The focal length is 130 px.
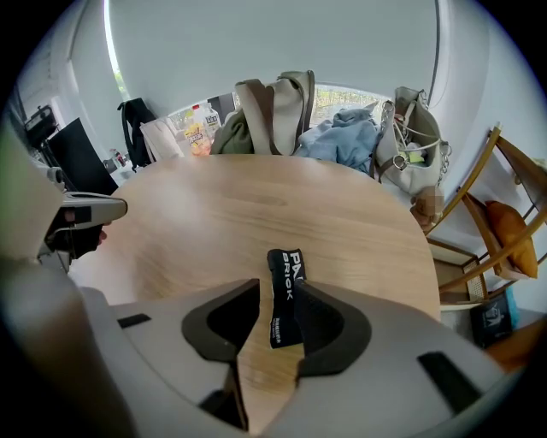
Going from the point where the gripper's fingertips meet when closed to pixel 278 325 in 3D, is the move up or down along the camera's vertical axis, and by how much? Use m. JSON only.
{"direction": "down", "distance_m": 0.039}

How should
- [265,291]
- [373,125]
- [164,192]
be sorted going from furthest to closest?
[373,125], [164,192], [265,291]

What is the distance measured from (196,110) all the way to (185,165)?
1.050ft

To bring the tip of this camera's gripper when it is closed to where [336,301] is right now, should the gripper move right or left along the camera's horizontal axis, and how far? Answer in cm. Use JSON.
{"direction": "right", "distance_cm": 4.4}

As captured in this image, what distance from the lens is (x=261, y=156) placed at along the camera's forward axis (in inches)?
11.83

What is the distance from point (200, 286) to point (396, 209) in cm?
28.9

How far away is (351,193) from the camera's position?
0.19m

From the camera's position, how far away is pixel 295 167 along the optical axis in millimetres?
251

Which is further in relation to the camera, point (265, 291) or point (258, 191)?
point (258, 191)

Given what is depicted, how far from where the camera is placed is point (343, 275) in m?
0.12

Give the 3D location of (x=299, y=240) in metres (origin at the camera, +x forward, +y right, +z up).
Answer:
(0.147, 0.027, -0.026)

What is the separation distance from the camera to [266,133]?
32.1cm

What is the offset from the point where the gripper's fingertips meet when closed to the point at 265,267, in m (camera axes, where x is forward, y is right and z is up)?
(0.024, -0.004, 0.001)

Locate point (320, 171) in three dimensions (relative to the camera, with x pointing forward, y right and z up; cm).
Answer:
(23.5, 8.6, 9.0)

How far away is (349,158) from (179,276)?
0.41m

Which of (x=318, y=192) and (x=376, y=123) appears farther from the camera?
(x=376, y=123)

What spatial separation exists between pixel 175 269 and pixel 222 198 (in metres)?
0.13

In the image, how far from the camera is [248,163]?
27.8 cm

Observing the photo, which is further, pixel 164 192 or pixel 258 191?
pixel 164 192

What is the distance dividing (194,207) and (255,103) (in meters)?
0.29

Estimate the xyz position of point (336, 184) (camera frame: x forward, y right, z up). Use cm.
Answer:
(20.7, 10.3, 5.8)

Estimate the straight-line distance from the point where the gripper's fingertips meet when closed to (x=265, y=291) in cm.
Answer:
2.0

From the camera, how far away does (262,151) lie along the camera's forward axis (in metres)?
0.37

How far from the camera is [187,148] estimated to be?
50.7 cm

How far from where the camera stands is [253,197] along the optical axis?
20.2cm

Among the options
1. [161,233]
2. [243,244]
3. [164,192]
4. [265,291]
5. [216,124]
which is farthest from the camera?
[216,124]

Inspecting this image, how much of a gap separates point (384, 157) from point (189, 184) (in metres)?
0.47
